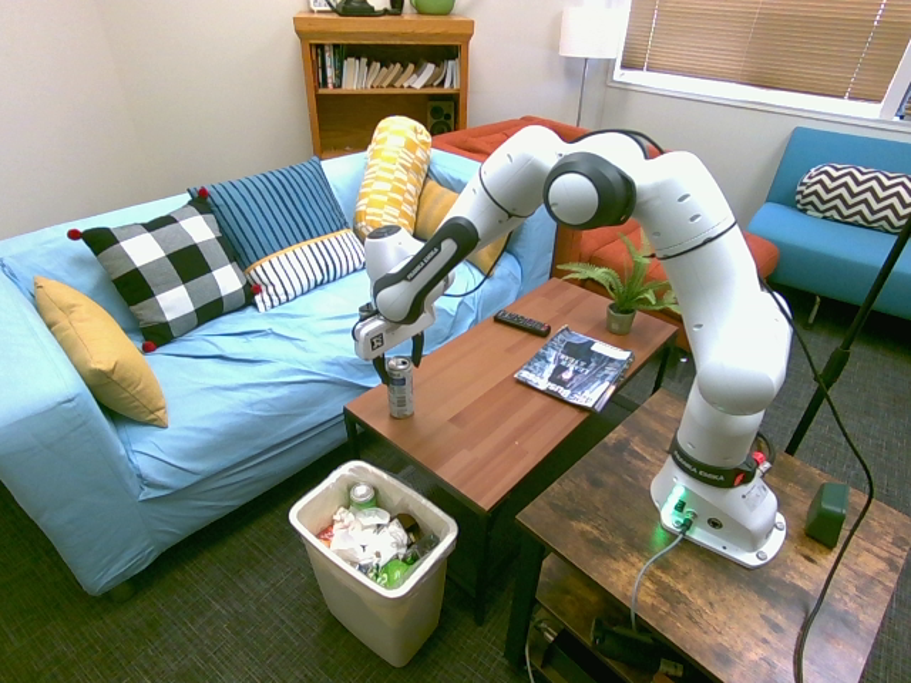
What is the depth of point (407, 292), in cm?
97.0
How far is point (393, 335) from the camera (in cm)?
118.2
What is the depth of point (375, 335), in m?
1.148
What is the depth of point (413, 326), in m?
1.213
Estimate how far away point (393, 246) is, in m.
1.056
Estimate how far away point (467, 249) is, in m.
0.899
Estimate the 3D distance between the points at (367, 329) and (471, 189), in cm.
37.5
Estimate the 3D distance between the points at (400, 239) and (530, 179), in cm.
31.2
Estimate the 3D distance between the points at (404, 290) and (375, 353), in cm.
23.7
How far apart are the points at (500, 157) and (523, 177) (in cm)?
5.1
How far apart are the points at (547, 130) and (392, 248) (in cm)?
36.8
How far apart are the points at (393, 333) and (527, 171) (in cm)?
48.4
